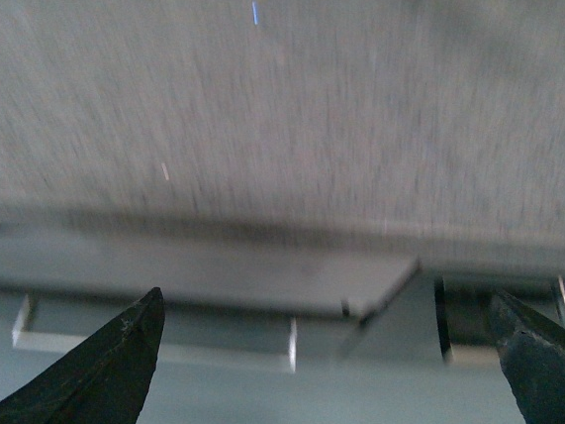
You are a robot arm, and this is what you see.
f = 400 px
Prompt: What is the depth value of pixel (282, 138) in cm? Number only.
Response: 23.8

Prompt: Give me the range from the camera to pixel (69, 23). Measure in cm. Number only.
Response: 28.3

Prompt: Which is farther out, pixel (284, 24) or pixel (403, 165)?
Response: pixel (284, 24)

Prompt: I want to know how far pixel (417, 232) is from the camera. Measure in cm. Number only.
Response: 21.3

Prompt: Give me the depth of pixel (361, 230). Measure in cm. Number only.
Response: 21.2

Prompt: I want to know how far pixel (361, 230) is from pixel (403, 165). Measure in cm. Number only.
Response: 5.0

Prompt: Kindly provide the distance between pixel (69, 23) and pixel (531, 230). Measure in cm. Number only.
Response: 33.3

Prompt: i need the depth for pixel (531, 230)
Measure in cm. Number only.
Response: 21.4

